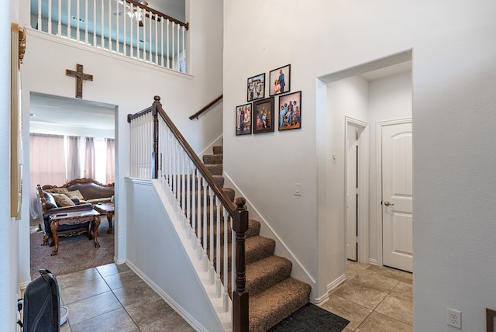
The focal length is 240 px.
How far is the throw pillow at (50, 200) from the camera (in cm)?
462.5
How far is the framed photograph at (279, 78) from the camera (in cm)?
280.3
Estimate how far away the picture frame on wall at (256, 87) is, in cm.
304.7
